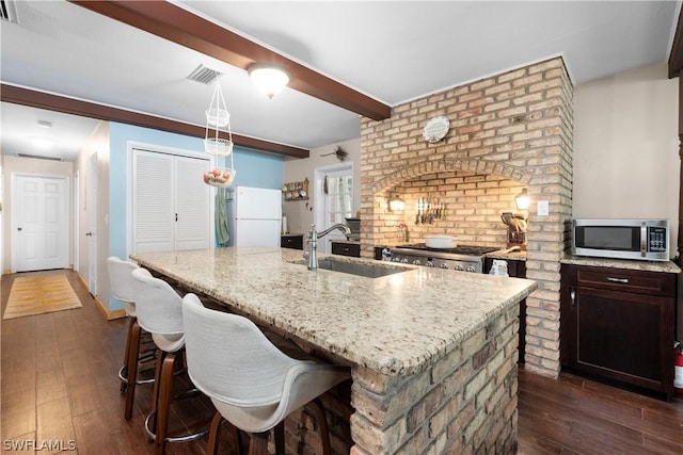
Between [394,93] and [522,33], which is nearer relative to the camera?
[522,33]

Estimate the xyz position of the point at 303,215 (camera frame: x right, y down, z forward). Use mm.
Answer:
(-714, -221, 5891)

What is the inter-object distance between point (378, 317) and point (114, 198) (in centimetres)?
403

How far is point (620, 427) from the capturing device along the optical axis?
1824 millimetres

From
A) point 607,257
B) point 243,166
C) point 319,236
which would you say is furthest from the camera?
point 243,166

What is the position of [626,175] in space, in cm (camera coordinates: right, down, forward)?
(240, -44, 262)

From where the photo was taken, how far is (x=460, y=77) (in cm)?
281

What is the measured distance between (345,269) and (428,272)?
0.67 metres

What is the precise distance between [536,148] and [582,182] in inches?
29.7

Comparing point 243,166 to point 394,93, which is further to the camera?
point 243,166

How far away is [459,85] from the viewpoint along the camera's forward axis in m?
2.94

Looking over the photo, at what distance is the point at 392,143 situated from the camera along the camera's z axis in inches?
138

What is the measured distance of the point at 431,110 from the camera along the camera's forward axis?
10.3ft

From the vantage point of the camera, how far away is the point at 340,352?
28.8 inches

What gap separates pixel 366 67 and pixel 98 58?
214 cm

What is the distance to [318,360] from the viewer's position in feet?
3.91

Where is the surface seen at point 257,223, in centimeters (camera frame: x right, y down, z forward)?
(-137, -7, 510)

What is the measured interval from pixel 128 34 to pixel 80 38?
0.38m

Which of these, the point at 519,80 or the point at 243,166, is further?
the point at 243,166

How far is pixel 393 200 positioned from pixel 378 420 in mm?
3206

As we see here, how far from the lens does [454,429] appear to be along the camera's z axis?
104cm

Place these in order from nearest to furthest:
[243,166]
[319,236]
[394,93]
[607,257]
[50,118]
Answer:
1. [319,236]
2. [607,257]
3. [394,93]
4. [50,118]
5. [243,166]

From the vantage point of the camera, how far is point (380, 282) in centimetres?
144
